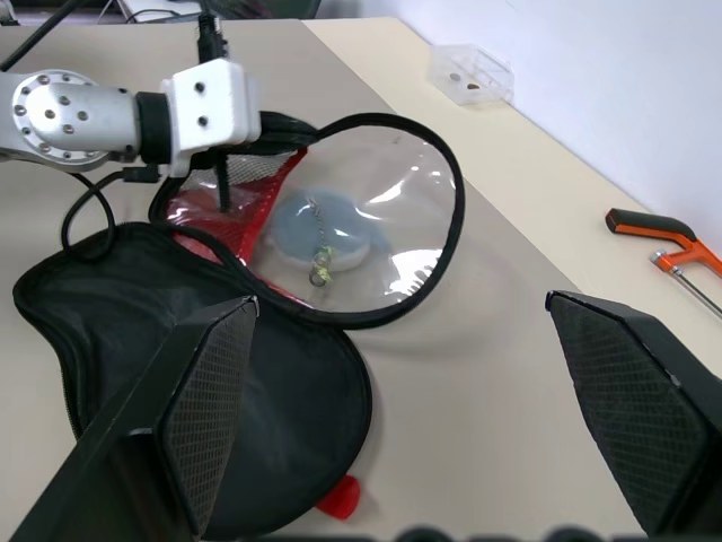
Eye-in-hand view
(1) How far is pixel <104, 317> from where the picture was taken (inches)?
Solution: I'd estimate 12.3 inches.
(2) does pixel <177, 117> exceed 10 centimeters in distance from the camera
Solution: Yes
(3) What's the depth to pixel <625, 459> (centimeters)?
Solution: 7.4 centimeters, roughly.
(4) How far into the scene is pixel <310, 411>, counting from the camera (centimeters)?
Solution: 29.2 centimeters, roughly.
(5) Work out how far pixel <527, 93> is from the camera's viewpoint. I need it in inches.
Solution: I'd say 26.7 inches.
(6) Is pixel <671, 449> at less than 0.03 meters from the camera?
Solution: No
